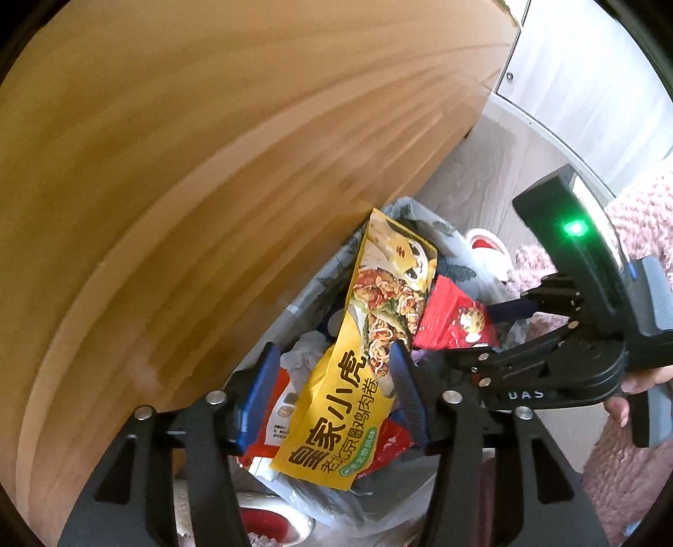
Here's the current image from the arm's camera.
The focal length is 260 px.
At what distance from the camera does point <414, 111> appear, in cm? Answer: 15.6
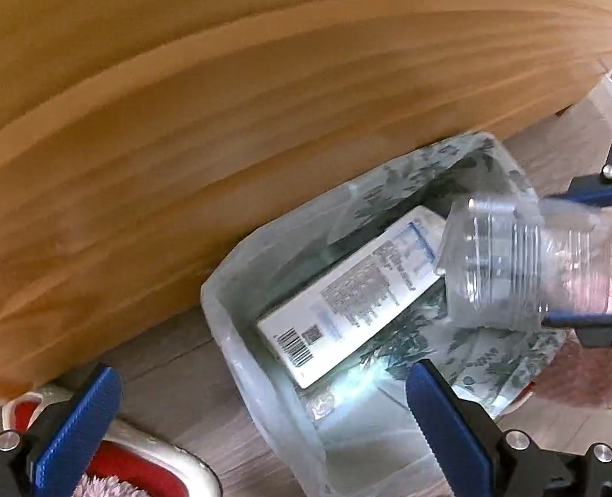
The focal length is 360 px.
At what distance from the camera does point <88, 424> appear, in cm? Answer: 7.5
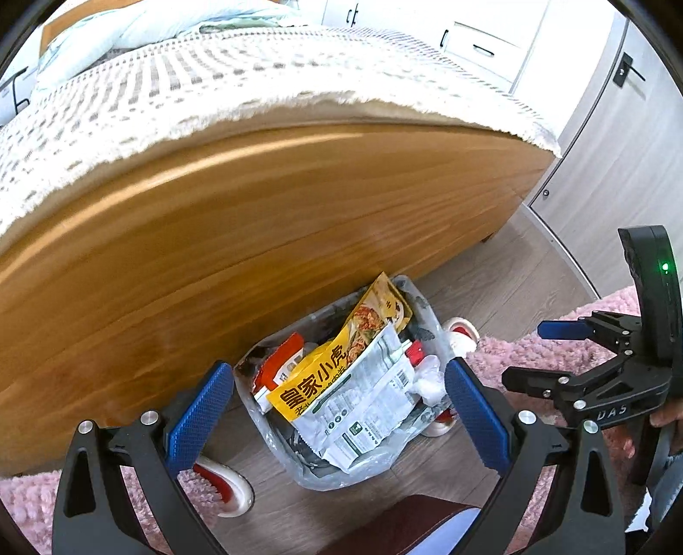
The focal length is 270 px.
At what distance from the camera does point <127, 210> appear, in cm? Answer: 7.6
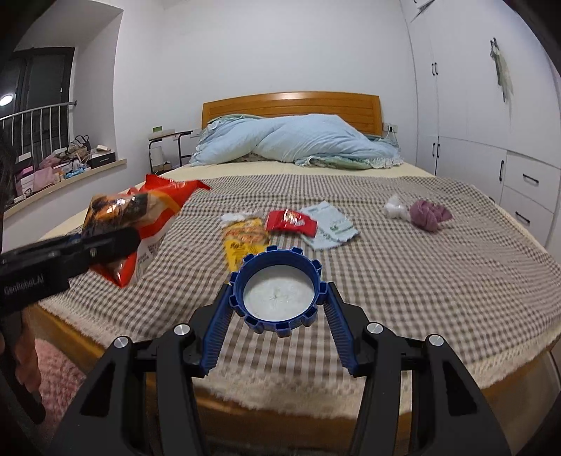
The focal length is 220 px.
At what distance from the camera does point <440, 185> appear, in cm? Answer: 62.5
